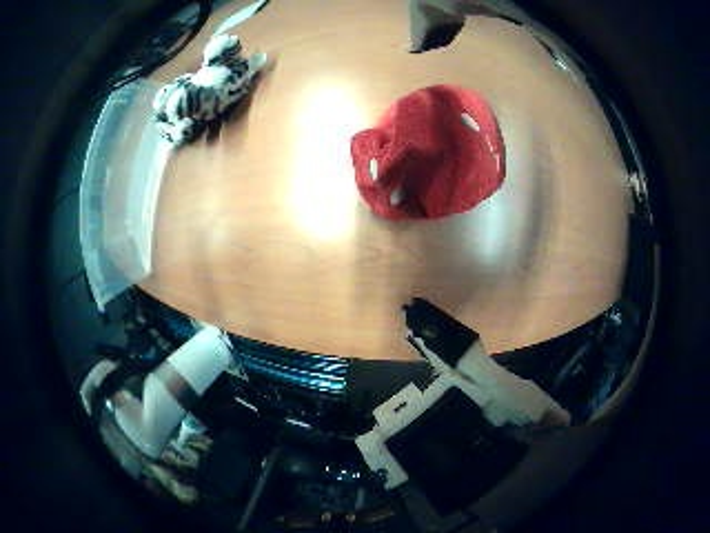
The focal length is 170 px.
From where the picture was taken, the spot at pixel 291,276 is about 16.8 centimetres away.
The spot at pixel 331,387 is at a depth of 26.9 centimetres.
In camera coordinates, the spot at pixel 291,123 has a depth of 12.3 centimetres.
